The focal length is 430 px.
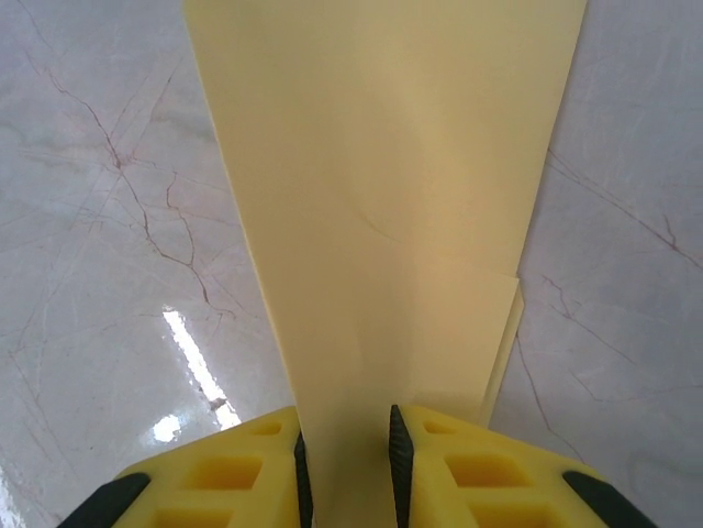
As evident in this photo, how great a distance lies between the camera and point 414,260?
0.107 meters

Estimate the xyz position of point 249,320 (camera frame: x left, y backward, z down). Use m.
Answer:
(0.025, -0.112, 0.014)

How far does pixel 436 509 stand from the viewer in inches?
2.19

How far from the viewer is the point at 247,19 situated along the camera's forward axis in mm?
131

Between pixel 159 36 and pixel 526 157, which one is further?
pixel 159 36

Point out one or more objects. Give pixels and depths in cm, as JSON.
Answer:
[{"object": "yellow paper sheet", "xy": [374, 197], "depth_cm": 11.1}]

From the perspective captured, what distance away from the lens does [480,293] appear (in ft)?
0.339

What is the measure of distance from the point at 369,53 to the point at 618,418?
110mm

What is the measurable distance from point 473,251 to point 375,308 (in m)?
0.028

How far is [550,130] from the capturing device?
0.358 ft

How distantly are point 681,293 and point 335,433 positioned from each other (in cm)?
8.6

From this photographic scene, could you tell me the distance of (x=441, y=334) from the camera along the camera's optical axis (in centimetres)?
10.3

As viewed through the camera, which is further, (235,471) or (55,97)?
(55,97)

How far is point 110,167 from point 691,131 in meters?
0.156

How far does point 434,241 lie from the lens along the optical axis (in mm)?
107

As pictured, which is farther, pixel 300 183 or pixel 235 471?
pixel 300 183

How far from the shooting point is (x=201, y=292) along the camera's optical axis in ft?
0.379

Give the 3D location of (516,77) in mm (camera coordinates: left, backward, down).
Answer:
(-45, -112, -49)
